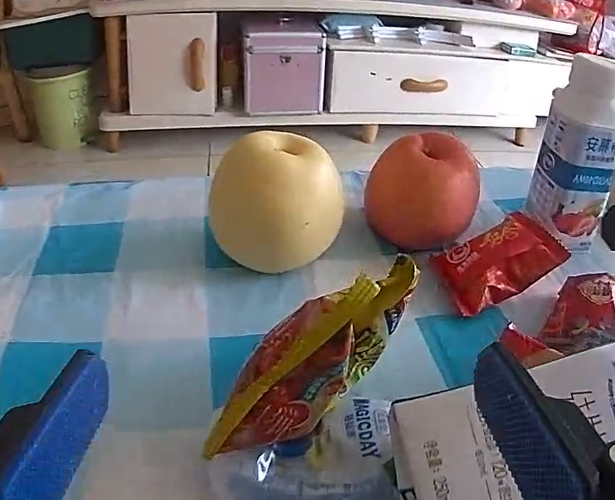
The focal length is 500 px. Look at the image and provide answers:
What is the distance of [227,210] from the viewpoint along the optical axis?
26.6cm

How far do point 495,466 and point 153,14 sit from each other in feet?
4.215

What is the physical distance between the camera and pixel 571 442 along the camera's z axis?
0.074 meters

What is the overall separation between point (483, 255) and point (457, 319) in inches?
1.63

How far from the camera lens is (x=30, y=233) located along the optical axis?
12.20 inches

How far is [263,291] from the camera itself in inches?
11.07

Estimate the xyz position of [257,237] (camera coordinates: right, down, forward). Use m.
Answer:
(-0.026, -0.007, 0.264)

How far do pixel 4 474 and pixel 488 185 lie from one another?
39.7 centimetres

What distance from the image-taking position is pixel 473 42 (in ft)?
4.389

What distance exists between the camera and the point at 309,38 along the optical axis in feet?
3.989

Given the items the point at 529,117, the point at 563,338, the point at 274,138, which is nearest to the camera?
the point at 563,338

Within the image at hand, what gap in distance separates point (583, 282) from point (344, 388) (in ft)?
0.540

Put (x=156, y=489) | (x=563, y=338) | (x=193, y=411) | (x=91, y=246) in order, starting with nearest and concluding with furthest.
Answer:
(x=156, y=489)
(x=193, y=411)
(x=563, y=338)
(x=91, y=246)

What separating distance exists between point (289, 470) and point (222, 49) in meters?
1.294

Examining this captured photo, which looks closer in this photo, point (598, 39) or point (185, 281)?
point (185, 281)

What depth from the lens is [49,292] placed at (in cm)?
26.5

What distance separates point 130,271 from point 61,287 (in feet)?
0.144

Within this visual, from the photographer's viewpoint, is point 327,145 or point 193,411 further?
point 327,145

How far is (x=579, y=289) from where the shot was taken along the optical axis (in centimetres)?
25.2

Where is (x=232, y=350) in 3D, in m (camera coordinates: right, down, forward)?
(-0.037, 0.050, 0.245)

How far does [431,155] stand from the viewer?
30.3 cm

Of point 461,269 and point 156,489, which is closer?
point 156,489

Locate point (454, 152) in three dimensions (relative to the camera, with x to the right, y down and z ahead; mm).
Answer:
(93, -60, 299)
